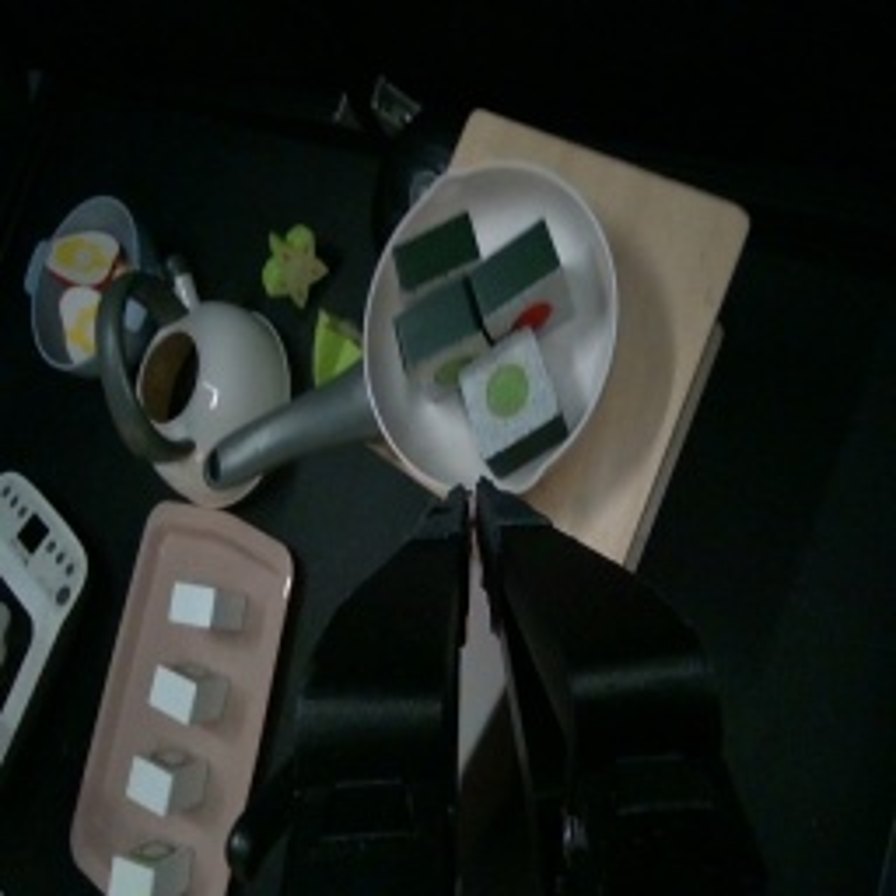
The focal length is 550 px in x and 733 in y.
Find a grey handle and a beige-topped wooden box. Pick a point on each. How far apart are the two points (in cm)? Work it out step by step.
Grey handle: at (299, 421), depth: about 26.7 cm
Beige-topped wooden box: at (684, 264), depth: about 25.2 cm
Gap in the image plane: about 18.9 cm
Depth gap = 26.7 - 25.2 = 1.5 cm
Total distance = sqrt(gap in the image plane^2 + depth gap^2) = sqrt(18.9^2 + 1.5^2) = 19.0 cm
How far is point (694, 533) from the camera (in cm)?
33.4
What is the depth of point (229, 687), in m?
0.422
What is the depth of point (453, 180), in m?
0.265
